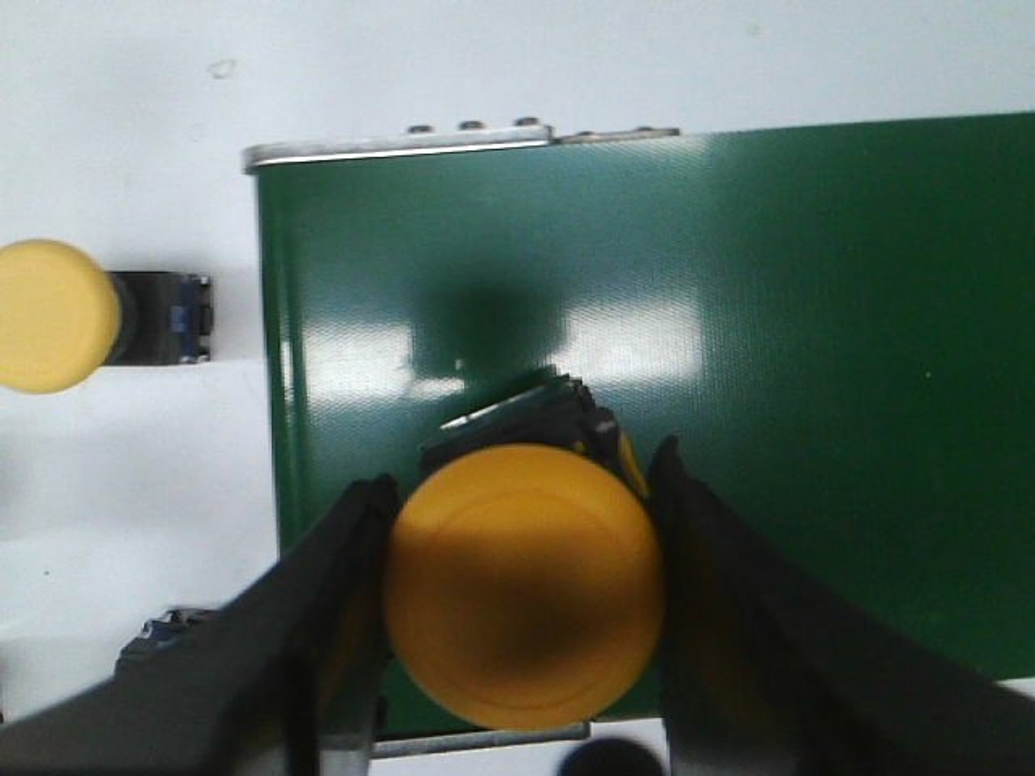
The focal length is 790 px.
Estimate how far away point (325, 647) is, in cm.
8.3
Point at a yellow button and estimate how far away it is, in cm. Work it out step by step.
Pixel: (526, 598)
Edges: (523, 445), (523, 728)
Apparent size = 728 - 445 = 283 px
True size ≈ 3.8 cm
Distance from the camera = focal length * true size / apparent size = 790 * 3.8 / 283 = 10.6 cm
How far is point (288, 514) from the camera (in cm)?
20.8
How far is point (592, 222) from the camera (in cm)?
20.6
